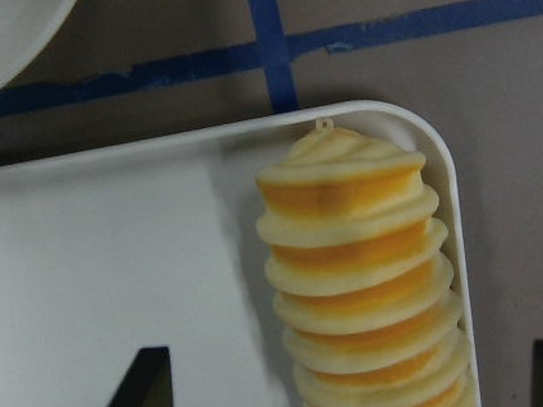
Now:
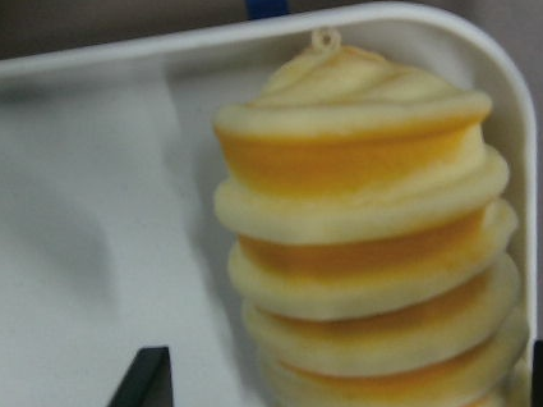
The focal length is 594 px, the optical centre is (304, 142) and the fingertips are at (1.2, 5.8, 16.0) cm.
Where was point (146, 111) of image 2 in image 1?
[206, 175]
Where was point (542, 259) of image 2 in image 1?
[471, 263]
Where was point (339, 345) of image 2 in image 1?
[340, 313]
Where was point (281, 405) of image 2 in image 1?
[302, 367]
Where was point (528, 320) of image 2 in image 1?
[463, 303]
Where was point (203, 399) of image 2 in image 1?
[239, 386]
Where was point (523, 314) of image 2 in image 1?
[458, 295]
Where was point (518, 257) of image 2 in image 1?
[453, 259]
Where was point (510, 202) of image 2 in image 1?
[442, 220]
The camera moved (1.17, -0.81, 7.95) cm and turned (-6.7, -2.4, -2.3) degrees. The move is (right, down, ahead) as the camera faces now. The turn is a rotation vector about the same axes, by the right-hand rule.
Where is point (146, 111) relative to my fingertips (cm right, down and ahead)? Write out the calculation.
Match in image 1: (206, 175)
Lens distortion: small
With the camera's turn undone = (206, 175) rotated by (6.7, 2.4, 2.3) degrees = (232, 102)
Shift in x = 232 - 146 = 86 px
Pixels from centre = 232 - 304 = -72 px
Depth = (focal length × move right - pixels from centre × move ahead) / shift = (594 × 1.17 - (-72) × 7.95) / 86 = (694.98 - (-572.4)) / 86 = 1267.38 / 86 = 14.7 cm
Right of the camera = (x - centre x) × depth / focal length = (146 - 304) × 14.7 / 594 = -3.9 cm
Down from the camera = (y - centre y) × depth / focal length = (111 - 142) × 14.7 / 594 = -0.8 cm
Offset = (right, down, depth) - fingertips = (-3.9, -0.8, 14.7) - (1.2, 5.8, 16.0) = (-5.1, -6.6, -1.3) cm
Would closing now pinch that exact spot? no
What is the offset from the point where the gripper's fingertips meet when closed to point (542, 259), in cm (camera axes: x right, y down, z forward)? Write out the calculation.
Match in image 1: (471, 263)
Lens distortion: small
With the camera's turn undone = (471, 263) rotated by (6.7, 2.4, 2.3) degrees = (491, 200)
Shift in y = 200 - 259 = -59 px
Pixels from centre = 200 - 142 = 58 px
Depth = (focal length × move down - pixels from centre × move ahead) / shift = (594 × (-0.81) - 58 × 7.95) / (-59) = (-481.14 - 461.1) / (-59) = -942.24 / (-59) = 16.0 cm
Right of the camera = (x - centre x) × depth / focal length = (542 - 304) × 16.0 / 594 = 6.4 cm
Down from the camera = (y - centre y) × depth / focal length = (259 - 142) × 16.0 / 594 = 3.2 cm
Offset = (right, down, depth) - fingertips = (6.4, 3.2, 16.0) - (1.2, 5.8, 16.0) = (5.2, -2.6, 0.0) cm
Would closing now pinch that exact spot? no
